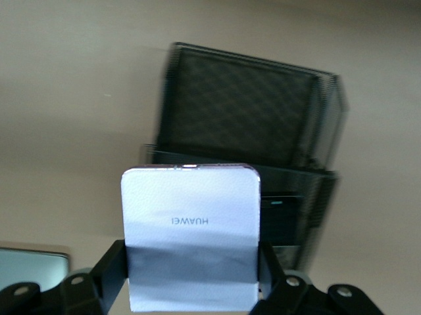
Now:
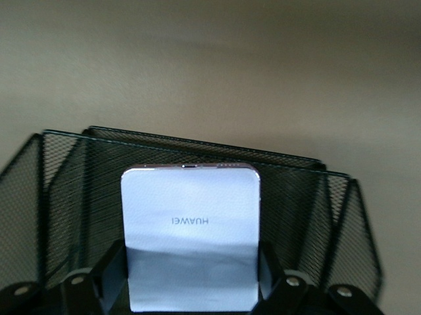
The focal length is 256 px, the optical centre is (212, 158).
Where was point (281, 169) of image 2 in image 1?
[293, 79]
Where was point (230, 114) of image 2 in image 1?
[266, 43]
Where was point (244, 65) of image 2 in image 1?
[276, 11]
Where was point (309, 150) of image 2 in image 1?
[310, 67]
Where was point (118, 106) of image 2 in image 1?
[198, 35]
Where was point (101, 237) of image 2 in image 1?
[181, 121]
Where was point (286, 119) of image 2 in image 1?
[298, 47]
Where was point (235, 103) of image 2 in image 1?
[269, 36]
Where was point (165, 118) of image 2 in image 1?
[226, 44]
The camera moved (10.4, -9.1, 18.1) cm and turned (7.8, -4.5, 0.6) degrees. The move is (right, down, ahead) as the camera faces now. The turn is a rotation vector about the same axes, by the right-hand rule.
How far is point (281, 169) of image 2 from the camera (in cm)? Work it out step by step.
Match in image 1: (293, 79)
Lens distortion: small
Without the rotation = (293, 79) rotated by (-7.8, 4.5, -0.6) degrees = (312, 113)
Parallax in y = 113 - 169 = -56 px
Pixels from centre = 113 - 158 = -45 px
Depth = (focal length * move down - pixels from centre * move ahead) / parallax = (256 * (-9.1) - (-45) * 18.1) / (-56) = (-2329.6 - (-814.5)) / (-56) = -1515.1 / (-56) = 27.1 cm
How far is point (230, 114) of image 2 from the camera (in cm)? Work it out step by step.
Match in image 1: (266, 43)
Lens distortion: small
Without the rotation = (266, 43) rotated by (-7.8, 4.5, -0.6) degrees = (283, 80)
Parallax in x = 283 - 230 = 53 px
Pixels from centre = 283 - 212 = 71 px
Depth = (focal length * move right - pixels from centre * move ahead) / parallax = (256 * 10.4 - 71 * 18.1) / 53 = (2662.4 - 1285.1) / 53 = 1377.3 / 53 = 26.0 cm
